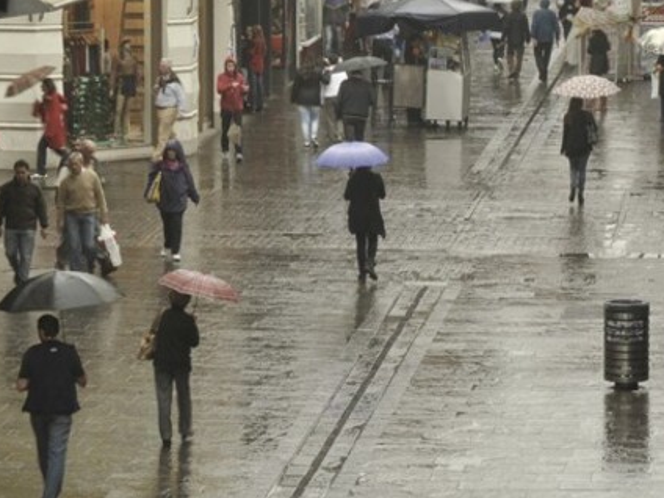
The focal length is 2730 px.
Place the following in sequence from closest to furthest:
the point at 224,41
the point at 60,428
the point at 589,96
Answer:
1. the point at 60,428
2. the point at 589,96
3. the point at 224,41

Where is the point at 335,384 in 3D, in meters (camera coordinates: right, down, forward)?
(0.03, 1.18, 23.79)

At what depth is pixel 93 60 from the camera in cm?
3903

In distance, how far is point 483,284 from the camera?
2896 cm

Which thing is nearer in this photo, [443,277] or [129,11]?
[443,277]

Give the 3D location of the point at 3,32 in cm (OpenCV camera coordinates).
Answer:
(-449, -297, 3740)

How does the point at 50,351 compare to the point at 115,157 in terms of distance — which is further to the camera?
the point at 115,157

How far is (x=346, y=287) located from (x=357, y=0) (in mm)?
27755

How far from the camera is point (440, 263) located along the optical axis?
30.4 meters

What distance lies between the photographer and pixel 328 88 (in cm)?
4342

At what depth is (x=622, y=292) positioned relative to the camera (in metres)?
28.4

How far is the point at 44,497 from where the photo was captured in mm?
18966

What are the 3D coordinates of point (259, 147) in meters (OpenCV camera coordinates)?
(-1.09, -1.51, 40.82)

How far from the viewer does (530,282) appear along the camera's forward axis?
2904 cm

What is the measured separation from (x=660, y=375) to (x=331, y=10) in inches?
1208

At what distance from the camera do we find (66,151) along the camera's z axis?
31275 mm

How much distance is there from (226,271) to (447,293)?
2.64 m

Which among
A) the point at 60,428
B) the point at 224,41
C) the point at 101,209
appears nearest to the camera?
the point at 60,428

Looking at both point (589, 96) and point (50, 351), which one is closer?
point (50, 351)

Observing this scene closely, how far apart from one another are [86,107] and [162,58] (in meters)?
1.51

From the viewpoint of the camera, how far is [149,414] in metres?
22.5

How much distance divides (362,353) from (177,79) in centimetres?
1341

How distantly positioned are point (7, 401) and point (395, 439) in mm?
3473
